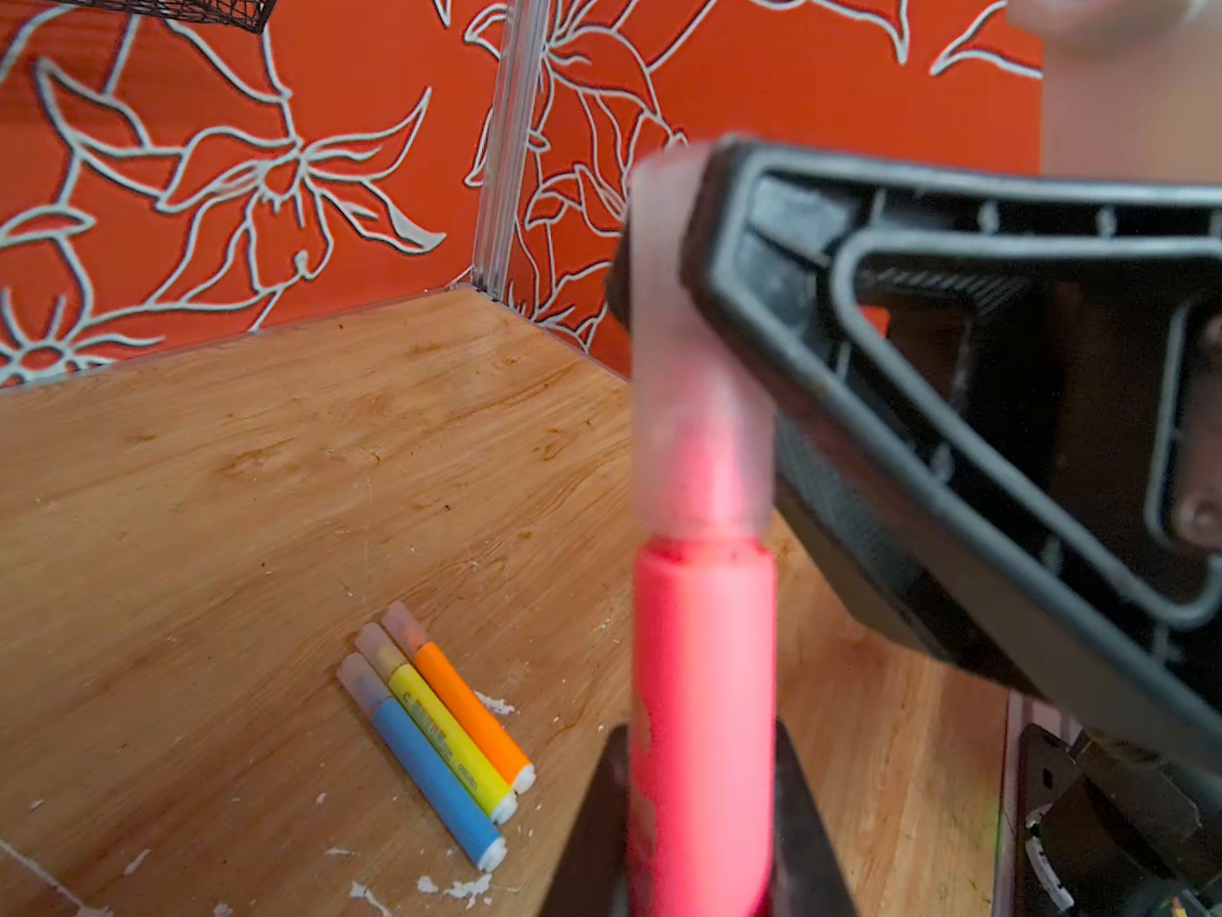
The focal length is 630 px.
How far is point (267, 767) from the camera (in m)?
0.309
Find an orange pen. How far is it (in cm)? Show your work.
Pixel: (428, 659)
Opposite edges: (388, 608), (530, 787)
Span in the image = √((530 − 388)² + (787 − 608)²) = 228 px
Physical span ≈ 13.4 cm
Distance from the camera = focal length × physical span / span in the image = 630 × 13.4 / 228 = 37.0 cm
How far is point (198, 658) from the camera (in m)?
0.342
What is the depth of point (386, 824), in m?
0.304
